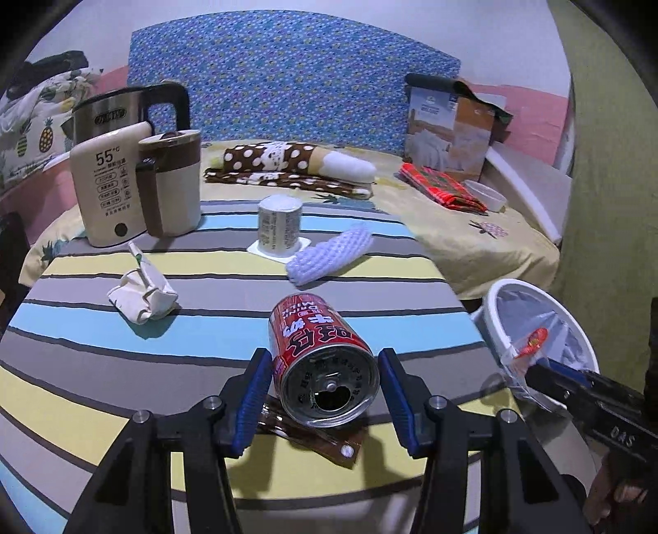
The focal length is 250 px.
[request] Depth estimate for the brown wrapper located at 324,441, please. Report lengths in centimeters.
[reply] About 13.2 cm
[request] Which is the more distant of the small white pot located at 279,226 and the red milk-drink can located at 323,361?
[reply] The small white pot
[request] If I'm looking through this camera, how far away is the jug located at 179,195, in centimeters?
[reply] About 26.4 cm
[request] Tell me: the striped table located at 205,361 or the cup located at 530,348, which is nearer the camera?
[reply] The cup
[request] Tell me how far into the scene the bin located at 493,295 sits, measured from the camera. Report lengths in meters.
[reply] About 0.284 m
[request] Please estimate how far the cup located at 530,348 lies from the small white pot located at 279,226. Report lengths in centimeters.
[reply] About 25.7 cm
